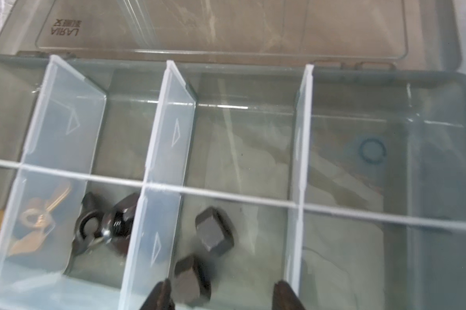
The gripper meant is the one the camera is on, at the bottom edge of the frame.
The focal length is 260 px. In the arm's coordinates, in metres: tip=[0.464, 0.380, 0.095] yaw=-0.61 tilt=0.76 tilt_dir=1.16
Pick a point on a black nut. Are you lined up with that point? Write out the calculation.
Black nut: pixel (212, 231)
Spot straight below the gripper: (240, 264)
Gap right in the picture ≈ -0.013 m
Gap up in the picture ≈ 0.019 m
Picture right, in the arm's axes = (cos(yaw), sin(yaw)) = (cos(-0.61), sin(-0.61)) = (0.820, -0.573)
Picture up, in the arm's axes = (-sin(yaw), cos(yaw)) = (0.573, 0.820)
Move = gap right * picture right + gap up * picture up = -0.013 * (0.820, -0.573) + 0.019 * (0.573, 0.820) = (0.000, 0.023) m
Goal = tip + move = (0.464, 0.380) + (0.000, 0.023) = (0.464, 0.403) m
Distance to move = sqrt(0.000^2 + 0.023^2) = 0.023 m
Lined up (within 0.02 m)? 0.023 >= 0.02, so no
